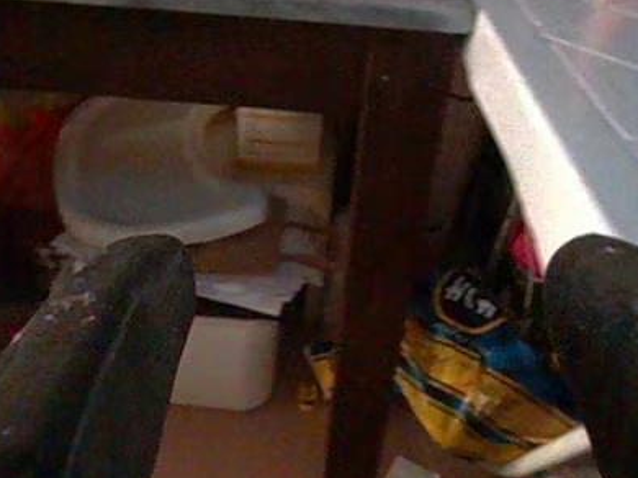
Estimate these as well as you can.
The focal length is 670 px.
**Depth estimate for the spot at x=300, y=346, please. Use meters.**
1.04m.

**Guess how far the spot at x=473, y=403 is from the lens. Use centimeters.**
83cm.

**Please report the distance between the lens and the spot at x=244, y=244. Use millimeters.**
929mm.

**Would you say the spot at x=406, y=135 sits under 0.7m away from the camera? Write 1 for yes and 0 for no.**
1

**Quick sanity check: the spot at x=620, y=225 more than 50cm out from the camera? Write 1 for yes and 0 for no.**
0

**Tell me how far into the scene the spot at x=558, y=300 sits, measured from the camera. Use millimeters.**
97mm.

